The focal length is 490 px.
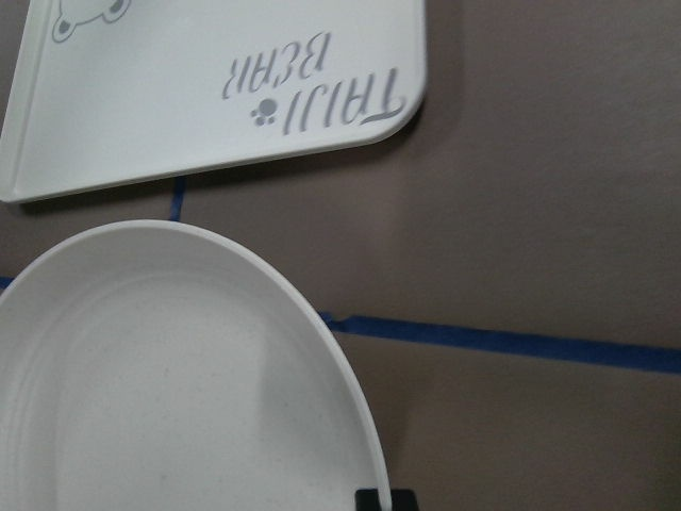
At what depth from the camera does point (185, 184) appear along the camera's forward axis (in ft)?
1.08

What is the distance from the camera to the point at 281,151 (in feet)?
0.95

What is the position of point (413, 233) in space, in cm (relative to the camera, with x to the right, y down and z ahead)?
(3.7, -1.0, 25.2)

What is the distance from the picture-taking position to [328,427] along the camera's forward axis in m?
0.18

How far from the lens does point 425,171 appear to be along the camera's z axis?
256 millimetres

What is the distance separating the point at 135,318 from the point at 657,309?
219mm

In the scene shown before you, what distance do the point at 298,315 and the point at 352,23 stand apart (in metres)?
0.20

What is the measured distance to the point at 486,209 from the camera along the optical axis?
239 millimetres

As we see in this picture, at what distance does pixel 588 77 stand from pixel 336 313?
168mm

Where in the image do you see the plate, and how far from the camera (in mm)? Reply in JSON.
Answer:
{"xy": [160, 384], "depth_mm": 209}

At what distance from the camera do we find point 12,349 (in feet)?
0.73

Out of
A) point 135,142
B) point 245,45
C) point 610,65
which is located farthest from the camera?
point 135,142

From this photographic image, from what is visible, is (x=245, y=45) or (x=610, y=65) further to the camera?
(x=245, y=45)

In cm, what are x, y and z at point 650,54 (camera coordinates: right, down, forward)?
(13.9, -9.0, 22.0)

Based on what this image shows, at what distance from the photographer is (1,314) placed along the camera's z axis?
0.22 meters

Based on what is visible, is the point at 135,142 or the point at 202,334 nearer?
the point at 202,334

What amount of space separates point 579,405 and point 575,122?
0.13 m

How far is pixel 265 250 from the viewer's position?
29.0 cm
